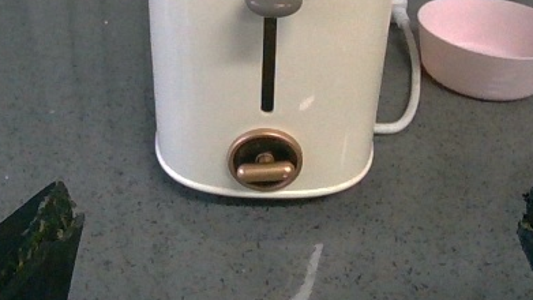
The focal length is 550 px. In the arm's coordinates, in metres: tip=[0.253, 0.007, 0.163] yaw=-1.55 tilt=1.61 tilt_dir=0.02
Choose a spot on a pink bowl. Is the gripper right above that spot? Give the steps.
Pink bowl: pixel (503, 63)
Spot straight below the gripper: below the image
Gap right in the image ≈ 0.182 m
Gap up in the image ≈ 0.265 m
Image right, in the arm's axes = (cos(yaw), sin(yaw)) = (cos(-1.55), sin(-1.55)) = (0.021, -1.000)
Image up, in the arm's axes = (-sin(yaw), cos(yaw)) = (1.000, 0.021)
Move = gap right × image right + gap up × image up = 0.182 × (0.021, -1.000) + 0.265 × (1.000, 0.021) = (0.269, -0.176) m
Goal = tip + move = (0.253, 0.007) + (0.269, -0.176) = (0.522, -0.169) m
Length of the move = √(0.269² + (-0.176)²) = 0.321 m
Lined up (within 0.02 m)? 0.321 ≥ 0.02, so no
